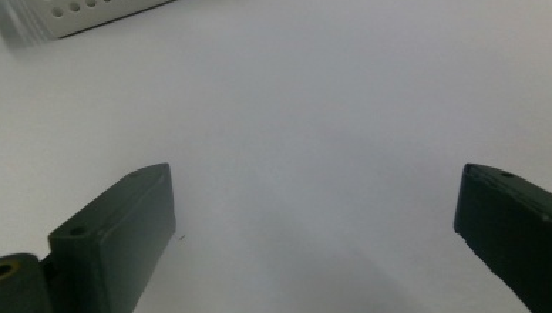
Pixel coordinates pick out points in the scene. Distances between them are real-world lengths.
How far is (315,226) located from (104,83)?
20.4 cm

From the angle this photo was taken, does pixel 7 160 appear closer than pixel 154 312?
No

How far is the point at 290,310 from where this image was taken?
12.8 cm

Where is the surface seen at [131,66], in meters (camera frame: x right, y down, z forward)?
(-0.121, -0.076, 0.261)

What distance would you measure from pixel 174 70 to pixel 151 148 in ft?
0.278

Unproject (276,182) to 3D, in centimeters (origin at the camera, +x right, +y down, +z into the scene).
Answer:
(0.1, 1.4, 17.0)

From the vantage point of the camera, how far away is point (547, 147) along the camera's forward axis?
6.69 inches

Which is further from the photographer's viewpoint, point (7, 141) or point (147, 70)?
point (147, 70)

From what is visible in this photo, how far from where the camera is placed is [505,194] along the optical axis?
71mm

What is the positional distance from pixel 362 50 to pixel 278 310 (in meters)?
0.205

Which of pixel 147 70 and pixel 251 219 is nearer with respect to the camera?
pixel 251 219

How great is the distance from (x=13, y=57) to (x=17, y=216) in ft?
0.636

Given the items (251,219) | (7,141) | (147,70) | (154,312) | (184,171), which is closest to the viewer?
(154,312)

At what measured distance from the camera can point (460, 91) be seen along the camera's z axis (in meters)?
0.207

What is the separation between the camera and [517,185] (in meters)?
0.073

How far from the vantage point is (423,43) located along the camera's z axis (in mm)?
249

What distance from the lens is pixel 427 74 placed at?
0.728 feet

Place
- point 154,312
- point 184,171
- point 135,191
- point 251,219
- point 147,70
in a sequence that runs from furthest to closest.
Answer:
point 147,70, point 184,171, point 251,219, point 154,312, point 135,191

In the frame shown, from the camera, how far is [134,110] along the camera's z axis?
222 mm

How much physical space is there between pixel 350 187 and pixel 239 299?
3.07 inches

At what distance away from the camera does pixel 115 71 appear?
25.6cm

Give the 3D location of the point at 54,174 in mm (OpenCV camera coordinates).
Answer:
(-133, 11, 188)

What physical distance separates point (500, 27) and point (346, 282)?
0.856ft
